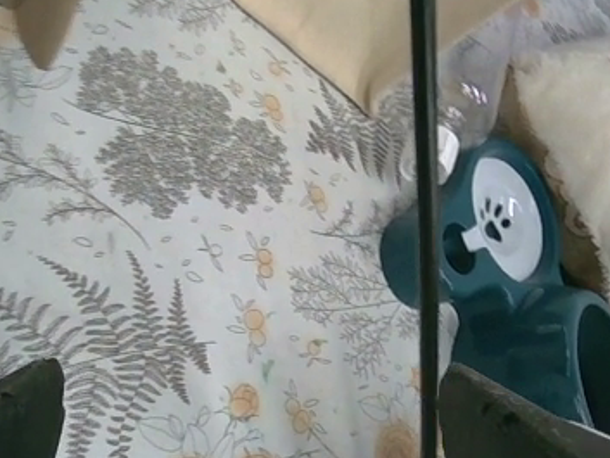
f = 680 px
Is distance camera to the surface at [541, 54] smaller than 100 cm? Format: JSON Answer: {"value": true}
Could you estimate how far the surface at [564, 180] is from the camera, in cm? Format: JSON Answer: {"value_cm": 50.2}
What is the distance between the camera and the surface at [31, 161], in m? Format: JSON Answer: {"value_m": 0.297}
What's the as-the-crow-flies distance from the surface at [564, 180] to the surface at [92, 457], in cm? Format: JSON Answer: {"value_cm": 38.1}
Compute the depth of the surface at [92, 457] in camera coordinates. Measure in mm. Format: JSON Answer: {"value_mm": 277}
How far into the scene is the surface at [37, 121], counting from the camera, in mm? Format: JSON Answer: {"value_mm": 304}
